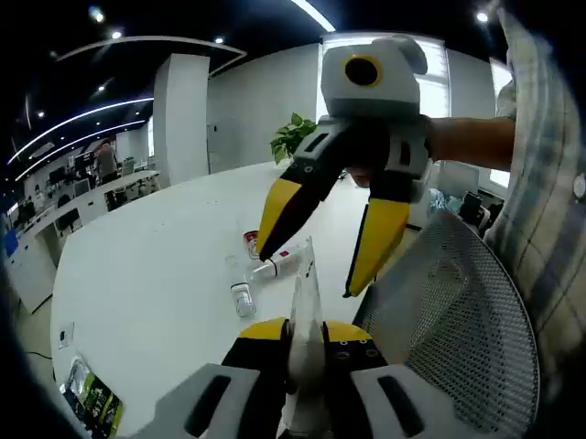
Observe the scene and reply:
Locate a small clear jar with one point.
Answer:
(242, 300)

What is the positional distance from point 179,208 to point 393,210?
28.71 inches

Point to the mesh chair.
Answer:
[458,320]

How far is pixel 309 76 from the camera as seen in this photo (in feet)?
6.813

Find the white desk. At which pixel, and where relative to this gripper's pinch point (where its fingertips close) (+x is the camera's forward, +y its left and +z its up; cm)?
[156, 265], offset (20.2, 31.3, -2.4)

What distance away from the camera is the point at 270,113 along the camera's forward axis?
8.370ft

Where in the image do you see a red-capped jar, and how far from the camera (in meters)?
[250, 241], 0.379 meters

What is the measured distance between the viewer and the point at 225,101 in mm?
2767

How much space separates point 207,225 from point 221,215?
72 millimetres

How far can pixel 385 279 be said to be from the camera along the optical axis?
0.282 m

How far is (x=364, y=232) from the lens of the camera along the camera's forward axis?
0.085 m

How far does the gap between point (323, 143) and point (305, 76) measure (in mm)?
2902

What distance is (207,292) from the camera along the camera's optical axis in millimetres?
282

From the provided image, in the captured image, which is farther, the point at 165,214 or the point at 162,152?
the point at 162,152

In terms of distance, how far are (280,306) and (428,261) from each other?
0.693 ft

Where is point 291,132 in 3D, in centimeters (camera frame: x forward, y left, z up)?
(101.3, 6.1, 57.2)

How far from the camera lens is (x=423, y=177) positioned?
0.088 m

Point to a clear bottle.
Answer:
(268, 267)

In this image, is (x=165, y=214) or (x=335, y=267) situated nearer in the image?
(x=335, y=267)

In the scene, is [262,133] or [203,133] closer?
[203,133]

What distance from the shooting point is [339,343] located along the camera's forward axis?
0.256 ft

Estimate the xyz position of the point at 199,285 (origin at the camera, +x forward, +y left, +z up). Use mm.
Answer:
(292, 179, -95)
